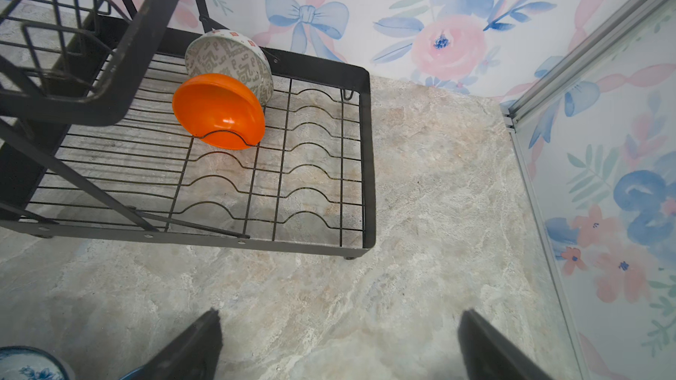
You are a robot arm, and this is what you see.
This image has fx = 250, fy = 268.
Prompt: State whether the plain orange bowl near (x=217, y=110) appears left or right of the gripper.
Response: Looks like left.

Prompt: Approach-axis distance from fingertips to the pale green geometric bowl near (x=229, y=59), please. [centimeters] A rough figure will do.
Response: Around 30 cm forward.

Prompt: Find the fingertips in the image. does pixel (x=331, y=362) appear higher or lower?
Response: Pixel (x=331, y=362) is lower in the image.

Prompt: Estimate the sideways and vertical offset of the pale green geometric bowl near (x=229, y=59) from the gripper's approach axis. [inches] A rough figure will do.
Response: You'd move 5 in left and 3 in up.

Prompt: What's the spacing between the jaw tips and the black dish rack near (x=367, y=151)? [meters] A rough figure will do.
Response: About 0.30 m.

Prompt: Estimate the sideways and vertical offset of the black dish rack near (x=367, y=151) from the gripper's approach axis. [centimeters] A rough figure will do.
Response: Move 4 cm right and 4 cm down.

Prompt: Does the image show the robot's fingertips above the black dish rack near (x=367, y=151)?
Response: No.

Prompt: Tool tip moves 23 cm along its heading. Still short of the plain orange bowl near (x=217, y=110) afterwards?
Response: yes

